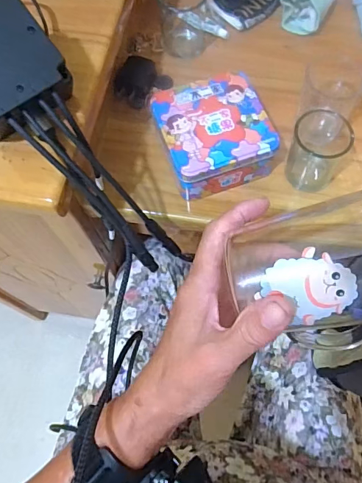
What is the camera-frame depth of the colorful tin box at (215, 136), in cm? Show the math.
Edge pixels: (199, 81), (238, 186)
Physical span parallel to the image plane ≈ 11.0 cm
Span in the image = sqrt((238 - 199)^2 + (186 - 81)^2) = 112 px
Focal length ≈ 430 px
Distance = focal length * physical span / span in the image = 430 * 11.0 / 112 = 42.2 cm
